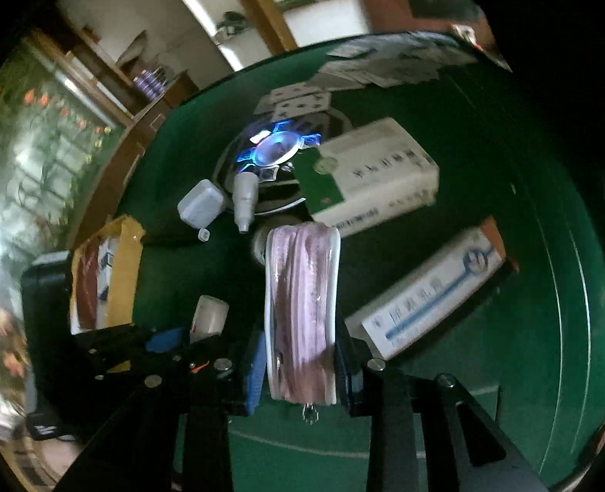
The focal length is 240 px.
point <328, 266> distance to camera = 10 centimetres
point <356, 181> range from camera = 16 centimetres
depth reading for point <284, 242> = 11 centimetres
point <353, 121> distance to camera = 26 centimetres
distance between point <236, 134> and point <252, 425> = 38 centimetres
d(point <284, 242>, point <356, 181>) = 9 centimetres
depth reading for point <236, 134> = 34 centimetres
